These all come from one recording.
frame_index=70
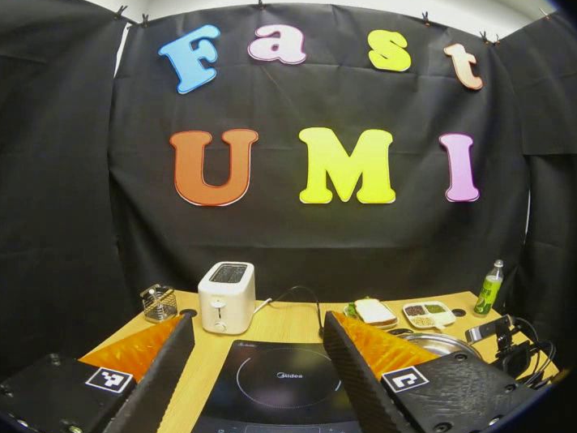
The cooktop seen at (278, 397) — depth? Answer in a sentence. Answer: The depth is 33.1 centimeters.
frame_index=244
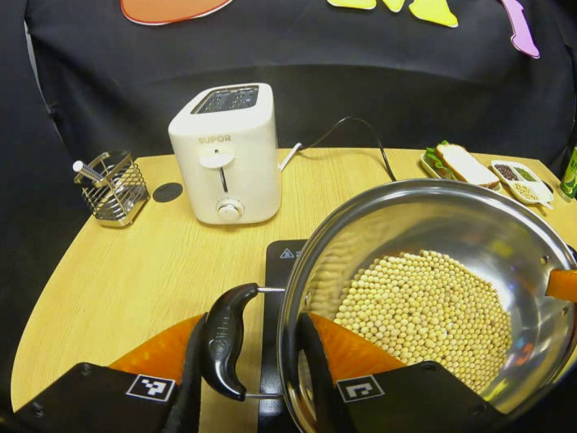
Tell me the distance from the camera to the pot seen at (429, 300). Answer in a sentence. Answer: It's about 18.0 centimeters away.
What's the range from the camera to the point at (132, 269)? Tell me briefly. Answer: Around 26.9 centimeters.
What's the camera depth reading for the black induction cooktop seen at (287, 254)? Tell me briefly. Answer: About 23.9 centimeters from the camera.
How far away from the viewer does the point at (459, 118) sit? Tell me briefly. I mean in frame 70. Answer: About 78.4 centimeters from the camera.
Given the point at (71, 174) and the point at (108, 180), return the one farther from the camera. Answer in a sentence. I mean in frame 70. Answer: The point at (108, 180) is more distant.
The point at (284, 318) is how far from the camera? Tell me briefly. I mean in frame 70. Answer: Around 69.0 centimeters.
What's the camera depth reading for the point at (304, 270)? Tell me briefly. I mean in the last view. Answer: Close to 14.4 centimeters.
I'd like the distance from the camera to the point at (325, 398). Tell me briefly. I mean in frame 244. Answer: Approximately 6.6 centimeters.
